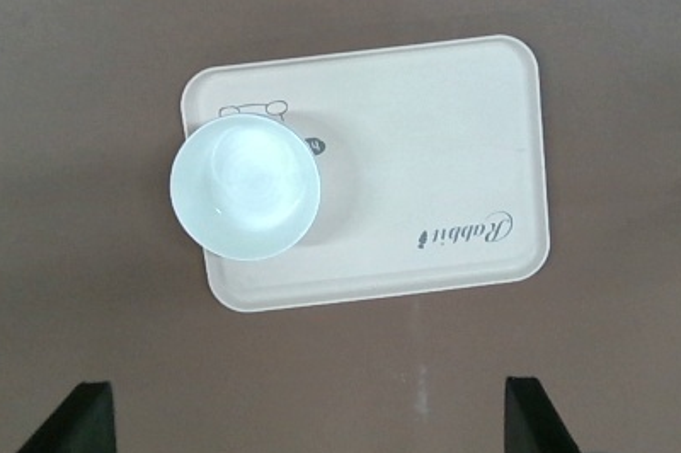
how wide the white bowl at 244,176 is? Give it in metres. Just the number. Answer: 0.119
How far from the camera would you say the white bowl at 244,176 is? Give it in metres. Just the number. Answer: 0.565
